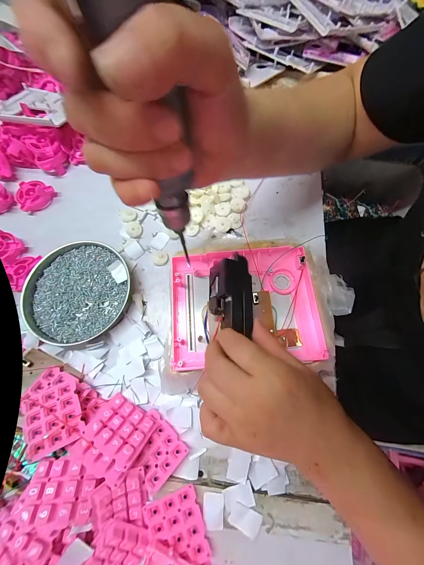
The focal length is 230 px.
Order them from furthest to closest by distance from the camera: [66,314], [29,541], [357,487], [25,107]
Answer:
[25,107]
[66,314]
[29,541]
[357,487]

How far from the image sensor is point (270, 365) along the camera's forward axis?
172 mm

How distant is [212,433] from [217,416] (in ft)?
0.04

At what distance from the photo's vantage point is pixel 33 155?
370mm

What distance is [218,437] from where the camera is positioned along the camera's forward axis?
0.574 ft

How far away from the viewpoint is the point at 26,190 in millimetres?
358

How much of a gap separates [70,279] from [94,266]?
0.122 feet

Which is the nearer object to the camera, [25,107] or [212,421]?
[212,421]

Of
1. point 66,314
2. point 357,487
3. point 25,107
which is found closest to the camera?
point 357,487

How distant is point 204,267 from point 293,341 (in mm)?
135

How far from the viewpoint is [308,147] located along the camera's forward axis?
0.717ft

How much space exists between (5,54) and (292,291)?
602 millimetres

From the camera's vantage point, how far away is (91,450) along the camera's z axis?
222mm

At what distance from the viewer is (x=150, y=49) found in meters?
0.07

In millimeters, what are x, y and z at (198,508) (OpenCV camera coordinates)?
(-13, 221, 223)

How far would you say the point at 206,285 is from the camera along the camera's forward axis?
0.28m

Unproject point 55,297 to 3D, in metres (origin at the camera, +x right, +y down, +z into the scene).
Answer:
(-0.206, 0.020, 0.301)

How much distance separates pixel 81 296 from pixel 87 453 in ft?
0.58

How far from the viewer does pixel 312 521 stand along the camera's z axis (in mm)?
220

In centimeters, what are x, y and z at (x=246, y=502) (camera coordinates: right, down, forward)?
(3.4, 21.6, 22.5)

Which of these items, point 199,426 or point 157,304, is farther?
point 157,304

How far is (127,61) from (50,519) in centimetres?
31.7

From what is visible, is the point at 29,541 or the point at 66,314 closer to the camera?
the point at 29,541
